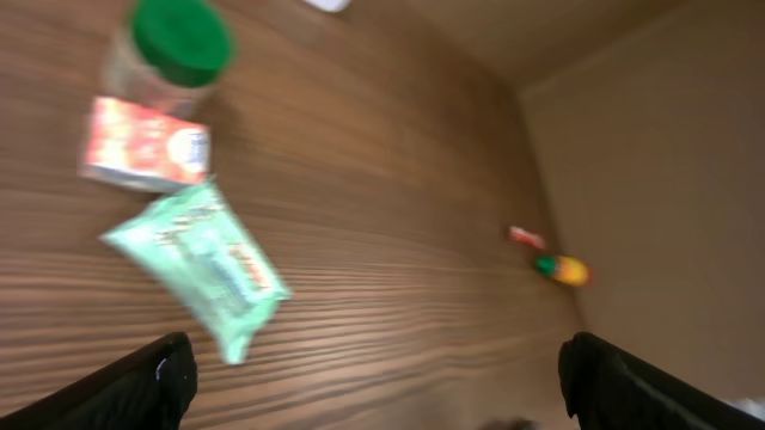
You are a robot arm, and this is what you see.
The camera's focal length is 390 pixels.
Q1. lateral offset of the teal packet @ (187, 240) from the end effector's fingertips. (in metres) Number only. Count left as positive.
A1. +0.14

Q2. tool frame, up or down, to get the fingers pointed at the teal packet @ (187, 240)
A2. down

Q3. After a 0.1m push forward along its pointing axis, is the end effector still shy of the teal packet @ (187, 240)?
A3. yes

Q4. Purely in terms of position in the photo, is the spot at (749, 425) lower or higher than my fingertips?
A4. lower

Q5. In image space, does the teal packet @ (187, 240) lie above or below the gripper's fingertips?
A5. above

